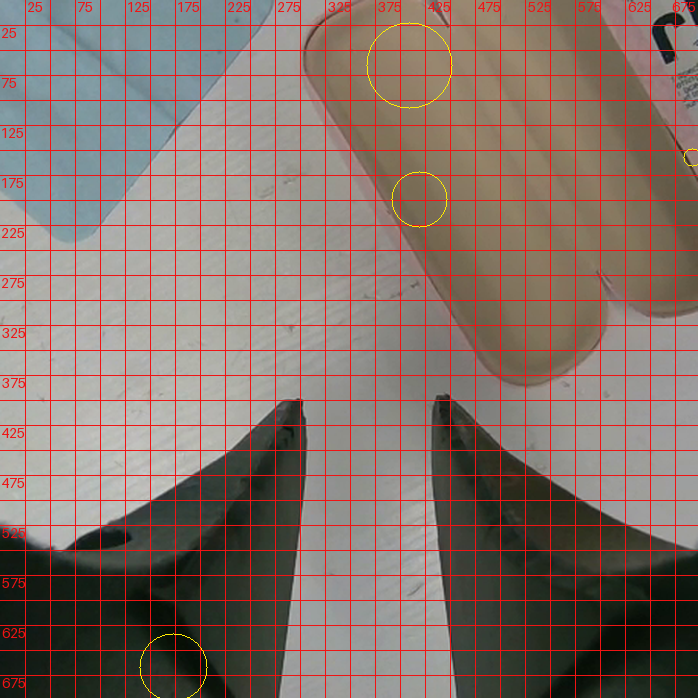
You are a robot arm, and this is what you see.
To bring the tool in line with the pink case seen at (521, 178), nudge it right.
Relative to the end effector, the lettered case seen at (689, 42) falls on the right.
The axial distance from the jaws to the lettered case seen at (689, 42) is 14.0 cm.
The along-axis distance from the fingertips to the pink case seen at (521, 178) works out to 13.4 cm.
